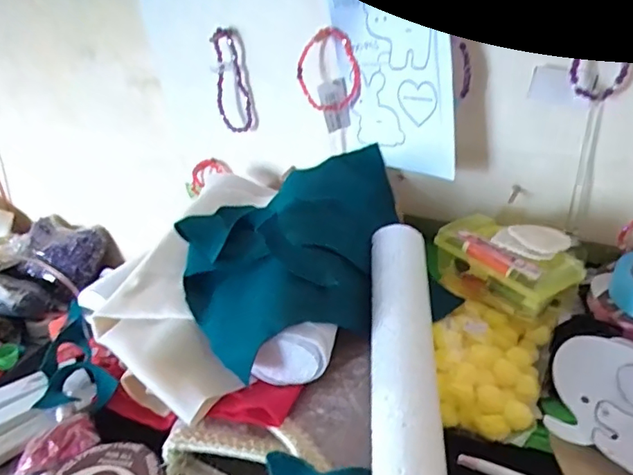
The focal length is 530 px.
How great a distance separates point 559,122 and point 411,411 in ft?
1.032

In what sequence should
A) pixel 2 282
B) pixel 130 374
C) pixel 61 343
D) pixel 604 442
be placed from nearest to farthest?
pixel 604 442 < pixel 130 374 < pixel 61 343 < pixel 2 282

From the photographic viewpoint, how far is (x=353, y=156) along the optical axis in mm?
607

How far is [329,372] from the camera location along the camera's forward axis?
441mm

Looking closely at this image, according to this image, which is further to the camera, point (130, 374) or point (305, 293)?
point (130, 374)

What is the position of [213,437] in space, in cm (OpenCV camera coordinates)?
(-8.2, 15.9, 42.1)

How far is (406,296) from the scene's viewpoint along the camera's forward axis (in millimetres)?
453

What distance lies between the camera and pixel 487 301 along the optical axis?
50.7 cm

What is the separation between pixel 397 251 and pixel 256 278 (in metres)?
0.132

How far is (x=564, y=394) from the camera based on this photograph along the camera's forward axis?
426 millimetres

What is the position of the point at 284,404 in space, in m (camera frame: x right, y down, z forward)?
(-0.025, 0.133, 0.423)

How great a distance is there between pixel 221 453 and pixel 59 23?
2.222ft

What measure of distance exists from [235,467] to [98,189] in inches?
29.55

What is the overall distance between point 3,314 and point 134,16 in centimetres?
56.1

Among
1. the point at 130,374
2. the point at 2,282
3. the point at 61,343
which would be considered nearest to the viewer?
the point at 130,374

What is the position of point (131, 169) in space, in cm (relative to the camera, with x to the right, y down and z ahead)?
(-35.1, -12.9, 100.3)

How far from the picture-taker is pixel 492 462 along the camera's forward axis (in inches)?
15.97

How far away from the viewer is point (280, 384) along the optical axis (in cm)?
44.3

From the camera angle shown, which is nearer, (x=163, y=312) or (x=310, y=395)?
(x=310, y=395)

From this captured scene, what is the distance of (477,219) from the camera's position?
0.550 metres

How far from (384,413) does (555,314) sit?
0.702ft

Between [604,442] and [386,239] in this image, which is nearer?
[604,442]

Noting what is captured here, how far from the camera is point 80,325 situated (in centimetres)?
57.1
